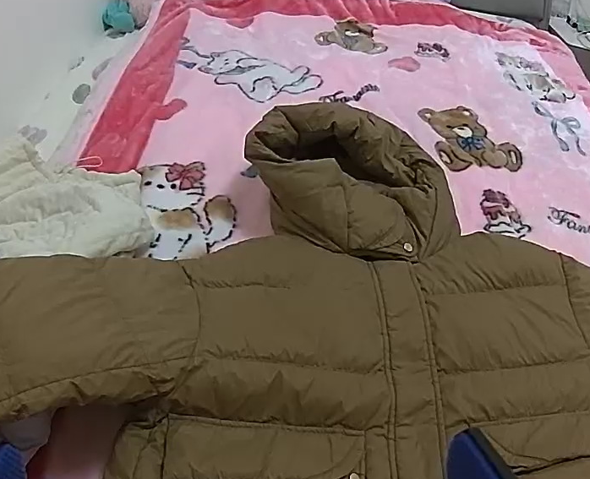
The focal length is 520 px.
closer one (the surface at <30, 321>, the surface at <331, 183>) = The surface at <30, 321>.
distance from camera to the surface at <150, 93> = 107.0 cm.
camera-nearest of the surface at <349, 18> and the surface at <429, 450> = The surface at <429, 450>.
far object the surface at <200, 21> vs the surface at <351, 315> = The surface at <200, 21>.
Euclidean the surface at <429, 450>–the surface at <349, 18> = 125.2 cm.
